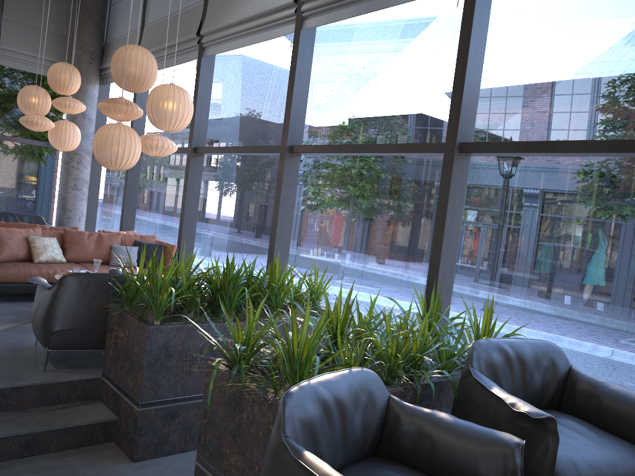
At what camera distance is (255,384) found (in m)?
2.51

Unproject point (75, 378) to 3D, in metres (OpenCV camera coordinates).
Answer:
(-1.74, 1.01, 3.96)

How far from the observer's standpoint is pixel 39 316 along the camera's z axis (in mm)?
4110

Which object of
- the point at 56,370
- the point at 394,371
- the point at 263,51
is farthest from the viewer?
the point at 263,51

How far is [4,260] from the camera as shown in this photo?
6.16m

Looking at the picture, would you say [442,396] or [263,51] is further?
[263,51]

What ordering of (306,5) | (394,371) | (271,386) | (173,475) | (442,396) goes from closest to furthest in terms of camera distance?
(271,386)
(394,371)
(442,396)
(173,475)
(306,5)

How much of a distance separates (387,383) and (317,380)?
2.60ft

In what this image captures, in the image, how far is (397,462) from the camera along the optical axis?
8.03ft

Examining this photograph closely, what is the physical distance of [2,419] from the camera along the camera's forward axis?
3.56 m

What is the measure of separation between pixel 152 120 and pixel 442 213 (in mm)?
3072

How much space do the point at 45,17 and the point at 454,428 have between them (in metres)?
10.2

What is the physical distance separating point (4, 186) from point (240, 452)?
17353 mm

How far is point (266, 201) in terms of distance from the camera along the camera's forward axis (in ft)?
20.1

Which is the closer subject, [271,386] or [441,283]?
[271,386]

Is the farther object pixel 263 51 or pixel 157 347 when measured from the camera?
pixel 263 51

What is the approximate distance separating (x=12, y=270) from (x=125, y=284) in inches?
117

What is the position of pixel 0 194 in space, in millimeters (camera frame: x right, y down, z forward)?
(-9783, -1351, 16995)

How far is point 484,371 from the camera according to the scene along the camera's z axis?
9.70 feet

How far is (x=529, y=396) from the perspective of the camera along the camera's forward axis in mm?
3108

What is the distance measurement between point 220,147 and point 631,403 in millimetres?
5129

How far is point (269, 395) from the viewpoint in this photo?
254 centimetres

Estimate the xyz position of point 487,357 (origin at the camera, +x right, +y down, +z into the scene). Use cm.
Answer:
(92, 65, 299)
